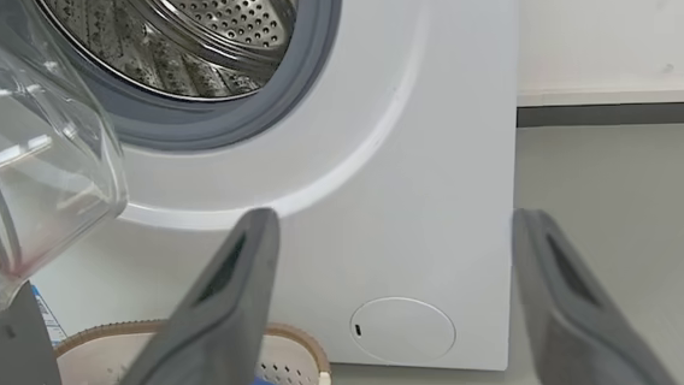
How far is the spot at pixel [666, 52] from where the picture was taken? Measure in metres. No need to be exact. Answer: ~0.99 m
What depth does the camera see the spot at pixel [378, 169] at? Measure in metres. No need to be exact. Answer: ~0.52 m
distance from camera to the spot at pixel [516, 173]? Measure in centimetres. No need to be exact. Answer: ~101 cm
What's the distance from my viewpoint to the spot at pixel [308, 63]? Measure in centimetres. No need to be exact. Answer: ~49 cm
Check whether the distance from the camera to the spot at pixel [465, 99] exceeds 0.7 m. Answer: no
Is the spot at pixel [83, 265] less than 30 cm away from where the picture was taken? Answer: no
